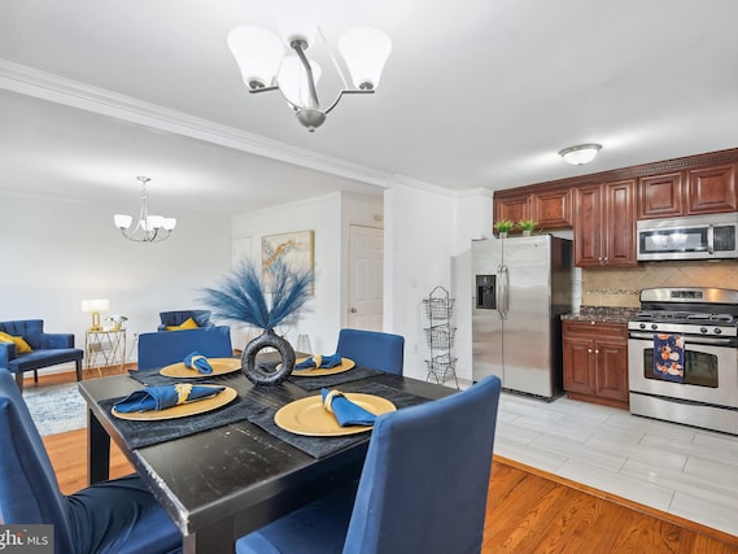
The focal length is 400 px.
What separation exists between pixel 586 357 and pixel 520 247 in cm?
121

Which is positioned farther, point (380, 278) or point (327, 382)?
point (380, 278)

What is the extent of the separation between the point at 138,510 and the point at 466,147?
2.99m

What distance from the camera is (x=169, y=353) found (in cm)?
233

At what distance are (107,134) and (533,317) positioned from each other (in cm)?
393

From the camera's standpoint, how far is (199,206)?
6066mm

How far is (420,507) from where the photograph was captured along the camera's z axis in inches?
35.0

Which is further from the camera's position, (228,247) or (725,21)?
(228,247)

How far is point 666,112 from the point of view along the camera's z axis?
2.48 metres

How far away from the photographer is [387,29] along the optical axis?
5.59 feet

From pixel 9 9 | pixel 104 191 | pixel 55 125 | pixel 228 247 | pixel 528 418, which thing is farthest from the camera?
pixel 228 247

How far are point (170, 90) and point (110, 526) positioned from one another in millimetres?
2089

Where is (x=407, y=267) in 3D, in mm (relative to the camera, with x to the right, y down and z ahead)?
(417, -97, 4221)

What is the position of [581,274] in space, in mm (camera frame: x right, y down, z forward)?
(2295, -29, 4240)

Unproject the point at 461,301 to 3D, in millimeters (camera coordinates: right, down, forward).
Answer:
(1095, 291, 4696)

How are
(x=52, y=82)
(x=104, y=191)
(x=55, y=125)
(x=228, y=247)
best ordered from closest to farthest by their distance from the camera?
1. (x=52, y=82)
2. (x=55, y=125)
3. (x=104, y=191)
4. (x=228, y=247)

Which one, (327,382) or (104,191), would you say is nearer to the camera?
(327,382)

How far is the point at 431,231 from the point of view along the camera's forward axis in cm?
448

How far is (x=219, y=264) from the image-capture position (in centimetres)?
695

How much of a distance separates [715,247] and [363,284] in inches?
139

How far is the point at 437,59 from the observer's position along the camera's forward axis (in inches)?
75.4

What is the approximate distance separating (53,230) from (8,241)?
0.47 m

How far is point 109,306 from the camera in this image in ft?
18.9
